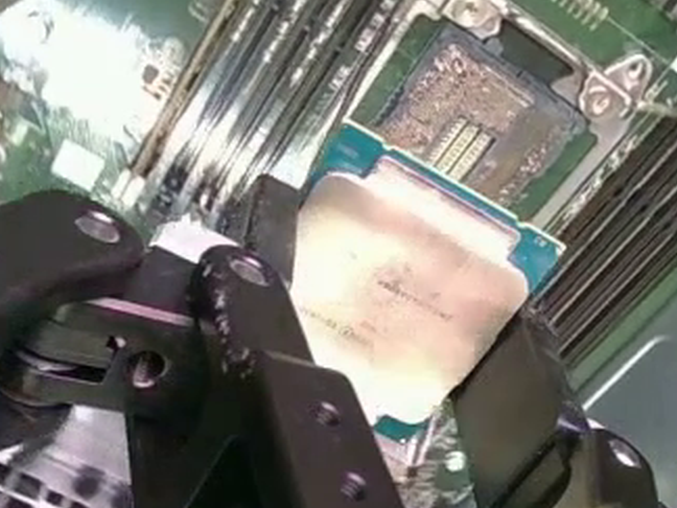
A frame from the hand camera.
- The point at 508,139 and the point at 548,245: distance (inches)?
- 4.5 inches
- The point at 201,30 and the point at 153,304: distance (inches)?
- 6.0 inches
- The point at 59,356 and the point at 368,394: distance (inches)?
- 2.7 inches
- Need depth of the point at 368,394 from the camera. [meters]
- 0.154 meters
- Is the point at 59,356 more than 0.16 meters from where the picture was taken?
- no
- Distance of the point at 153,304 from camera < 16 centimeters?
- yes
